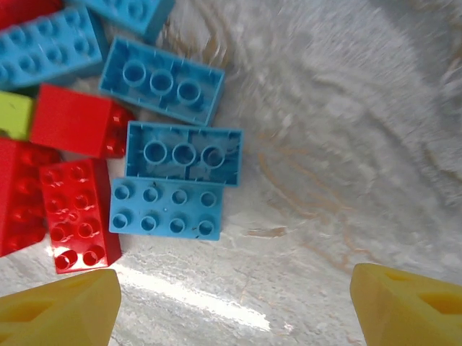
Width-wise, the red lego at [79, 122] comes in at 31 millimetres.
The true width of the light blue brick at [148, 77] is 32 millimetres.
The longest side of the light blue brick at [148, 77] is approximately 65 millimetres.
